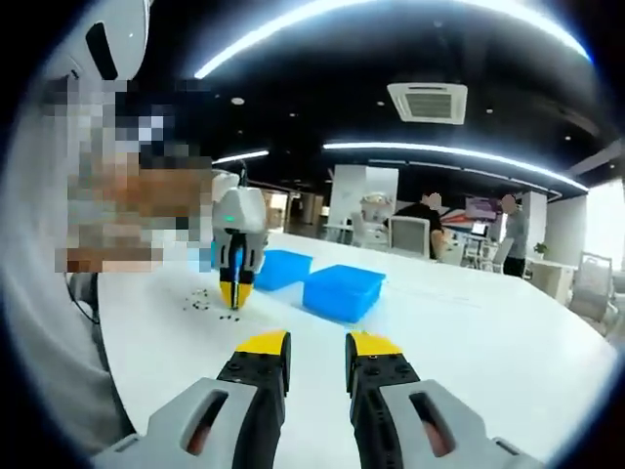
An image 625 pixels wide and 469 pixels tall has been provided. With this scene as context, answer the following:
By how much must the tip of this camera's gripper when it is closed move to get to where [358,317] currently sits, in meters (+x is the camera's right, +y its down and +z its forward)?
(0.056, 0.079, 0.190)

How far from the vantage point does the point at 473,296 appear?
1.475 feet

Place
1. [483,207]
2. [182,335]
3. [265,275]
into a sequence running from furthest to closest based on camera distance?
[483,207] → [265,275] → [182,335]

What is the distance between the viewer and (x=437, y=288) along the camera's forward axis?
52.0cm

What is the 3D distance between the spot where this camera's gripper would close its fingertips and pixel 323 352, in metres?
0.138

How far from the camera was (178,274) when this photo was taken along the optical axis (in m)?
0.394

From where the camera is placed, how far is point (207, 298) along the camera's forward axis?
0.320 metres

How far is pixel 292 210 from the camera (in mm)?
4701

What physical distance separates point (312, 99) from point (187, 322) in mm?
3119

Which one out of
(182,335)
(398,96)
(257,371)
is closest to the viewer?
(257,371)

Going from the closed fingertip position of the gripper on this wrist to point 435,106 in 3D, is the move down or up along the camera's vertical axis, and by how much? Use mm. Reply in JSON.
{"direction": "up", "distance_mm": 1644}

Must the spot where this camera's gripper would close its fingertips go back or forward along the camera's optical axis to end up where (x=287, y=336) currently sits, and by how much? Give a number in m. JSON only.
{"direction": "back", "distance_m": 0.026}

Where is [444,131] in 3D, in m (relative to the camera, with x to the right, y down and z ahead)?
(2.024, -1.673, 2.524)

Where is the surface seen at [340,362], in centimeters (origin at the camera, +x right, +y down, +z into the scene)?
(2.6, 15.1, 21.1)

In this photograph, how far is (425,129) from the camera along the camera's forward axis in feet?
8.748

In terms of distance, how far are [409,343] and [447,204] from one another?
522.6 centimetres

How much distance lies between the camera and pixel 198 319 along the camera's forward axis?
25.0cm

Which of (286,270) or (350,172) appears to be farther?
(350,172)

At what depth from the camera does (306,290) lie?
1.165ft

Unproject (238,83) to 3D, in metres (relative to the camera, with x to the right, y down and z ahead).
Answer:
(-1.121, -2.152, 2.155)

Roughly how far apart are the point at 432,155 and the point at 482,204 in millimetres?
2067

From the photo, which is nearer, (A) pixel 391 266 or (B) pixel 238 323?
(B) pixel 238 323

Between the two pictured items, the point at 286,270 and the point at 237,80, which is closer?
the point at 286,270

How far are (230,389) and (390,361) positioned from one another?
65 mm

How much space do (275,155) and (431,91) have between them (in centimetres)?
379.2

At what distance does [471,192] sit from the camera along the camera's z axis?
412.7 centimetres

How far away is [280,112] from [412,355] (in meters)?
3.664
